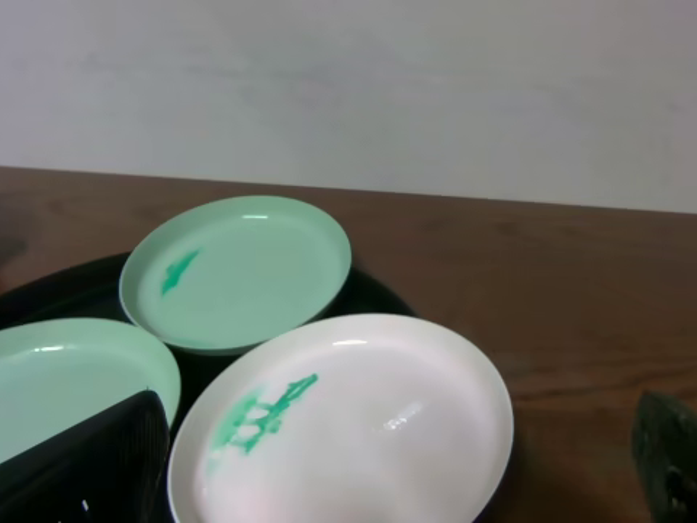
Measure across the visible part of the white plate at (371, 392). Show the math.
True size ≈ 18.3 cm
Edge pixels: (186, 418), (511, 418)
Size in the image = 511 - 186 = 325 px
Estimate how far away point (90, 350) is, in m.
0.323
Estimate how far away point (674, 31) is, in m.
0.479
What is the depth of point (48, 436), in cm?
27.7
